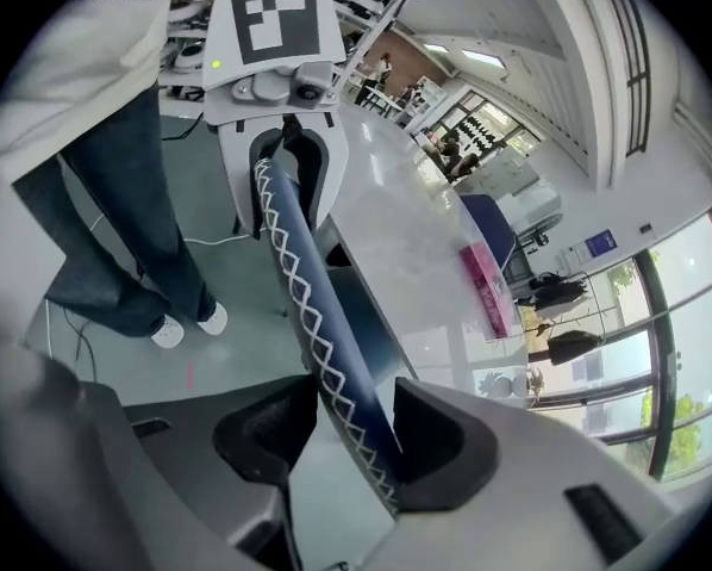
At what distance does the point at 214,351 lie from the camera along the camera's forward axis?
0.63 meters

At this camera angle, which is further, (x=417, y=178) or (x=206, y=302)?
(x=206, y=302)

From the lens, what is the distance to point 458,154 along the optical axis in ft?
9.31

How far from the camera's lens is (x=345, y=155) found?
0.14m

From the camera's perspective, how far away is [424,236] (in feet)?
1.09

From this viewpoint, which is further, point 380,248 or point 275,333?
point 275,333

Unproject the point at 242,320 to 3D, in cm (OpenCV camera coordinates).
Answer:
(-52.5, 15.6, 74.2)

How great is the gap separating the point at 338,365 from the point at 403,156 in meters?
0.61

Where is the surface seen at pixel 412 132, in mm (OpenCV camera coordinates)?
(1768, -4874, 4606)

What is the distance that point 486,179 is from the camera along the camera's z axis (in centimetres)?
258.2

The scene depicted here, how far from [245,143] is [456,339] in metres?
0.36

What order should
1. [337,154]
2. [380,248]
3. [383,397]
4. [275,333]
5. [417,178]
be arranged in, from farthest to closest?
[383,397], [275,333], [417,178], [380,248], [337,154]

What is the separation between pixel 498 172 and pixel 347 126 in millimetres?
3625

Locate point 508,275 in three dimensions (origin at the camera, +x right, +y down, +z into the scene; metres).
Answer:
(2.470, -0.174, 2.373)

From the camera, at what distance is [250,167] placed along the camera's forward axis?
0.371ft

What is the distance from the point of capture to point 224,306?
718mm

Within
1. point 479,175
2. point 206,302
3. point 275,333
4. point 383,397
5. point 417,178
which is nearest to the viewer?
point 417,178

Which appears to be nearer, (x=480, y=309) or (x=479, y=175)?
(x=480, y=309)

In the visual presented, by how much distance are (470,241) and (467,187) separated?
3494 mm

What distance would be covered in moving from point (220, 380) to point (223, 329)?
8.76 inches

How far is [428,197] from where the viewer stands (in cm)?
43.5

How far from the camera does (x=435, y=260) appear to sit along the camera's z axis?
31.8 cm

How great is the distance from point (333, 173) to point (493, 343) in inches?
18.44
